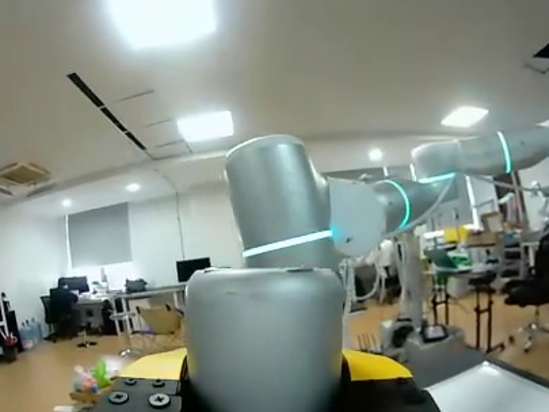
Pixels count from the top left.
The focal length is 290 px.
Prompt: I'm wondering how far the surface at (430, 21) is from the surface at (473, 41). (Unit: centimetres) Use a full sentence.
Response: Measured point to point, the surface at (473, 41) and the surface at (430, 21) are 61 centimeters apart.

Prompt: What is the depth value of the surface at (270, 164), in centimetres? Use a full sentence.
Response: The camera sees the surface at (270, 164) at a depth of 28 centimeters.

Prompt: Given the surface at (430, 21) and the surface at (454, 73), return the one closer to the camera. Use a full sentence.
Response: Of the surface at (430, 21) and the surface at (454, 73), the one in front from the camera's view is the surface at (430, 21).

